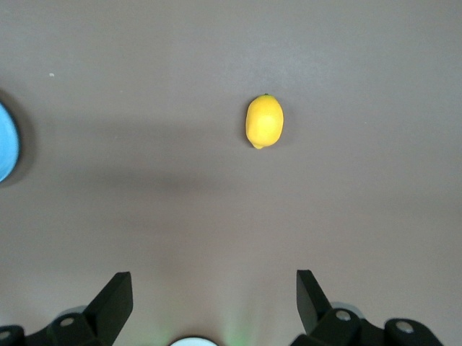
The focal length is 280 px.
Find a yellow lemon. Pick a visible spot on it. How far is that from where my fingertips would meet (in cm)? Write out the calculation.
Where the fingertips would meet: at (214, 275), depth ≈ 16.4 cm
Yellow lemon: at (266, 122), depth ≈ 44.8 cm
Ahead = object depth − fingertip depth = 44.8 − 16.4 = 28.4 cm
Right of the fingertips ≈ 6.4 cm
Down from the fingertips ≈ -14.3 cm
Total distance = √(ahead² + right² + down²) = √(28.4² + 6.4² + (-14.3)²) = 32.4 cm
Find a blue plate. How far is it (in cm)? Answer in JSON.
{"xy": [8, 142], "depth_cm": 48.1}
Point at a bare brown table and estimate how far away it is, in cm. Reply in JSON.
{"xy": [144, 86], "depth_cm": 47.1}
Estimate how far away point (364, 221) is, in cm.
55.7
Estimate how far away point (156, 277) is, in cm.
58.3
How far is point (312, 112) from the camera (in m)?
0.495
